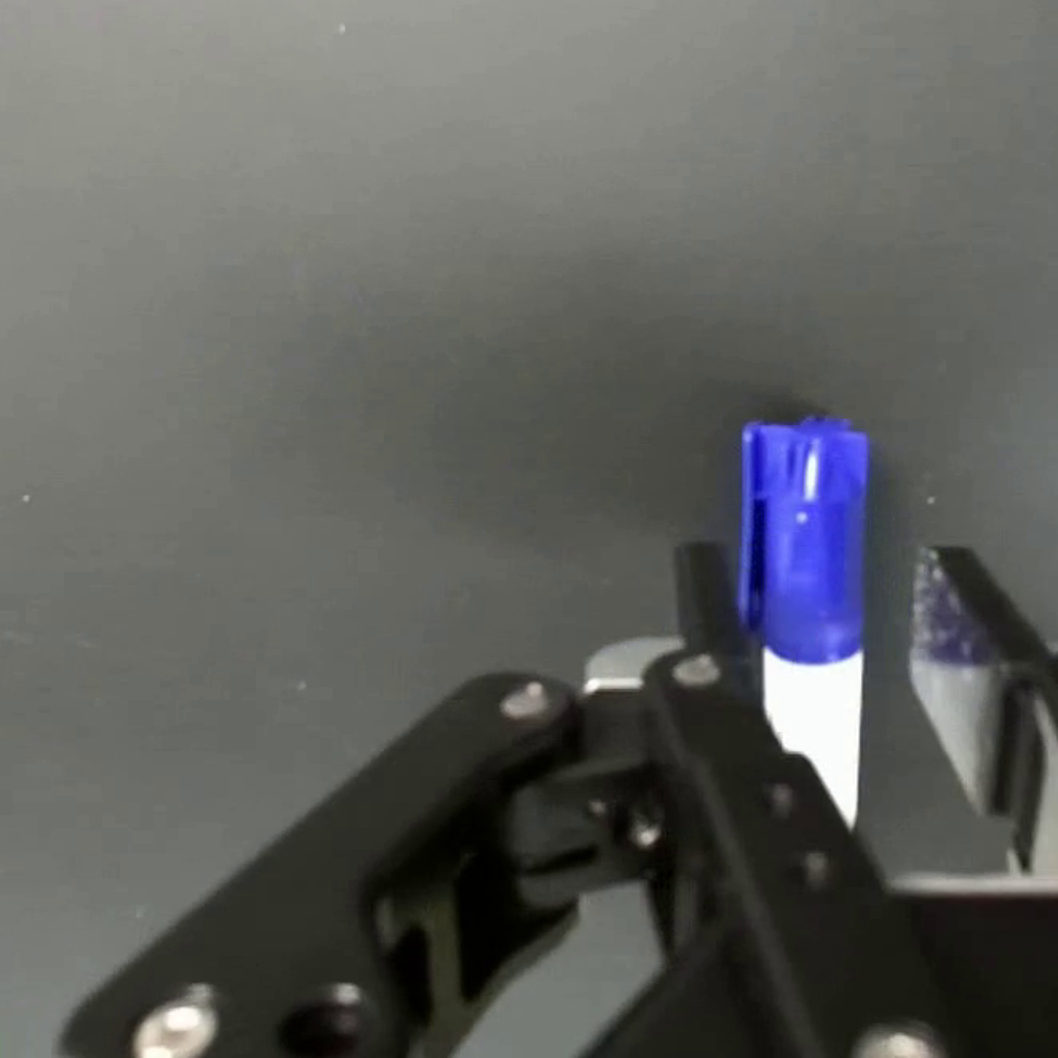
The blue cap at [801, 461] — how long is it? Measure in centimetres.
3.9 centimetres

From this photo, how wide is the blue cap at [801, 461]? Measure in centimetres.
1.9 centimetres

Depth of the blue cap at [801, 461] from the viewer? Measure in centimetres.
17.7 centimetres

